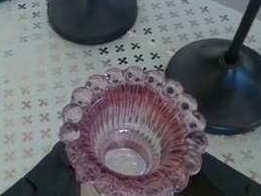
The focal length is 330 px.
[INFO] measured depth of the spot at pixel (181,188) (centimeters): 8.0
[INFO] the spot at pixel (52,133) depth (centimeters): 19.4
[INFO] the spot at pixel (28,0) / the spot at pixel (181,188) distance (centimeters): 21.6
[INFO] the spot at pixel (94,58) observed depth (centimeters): 22.2
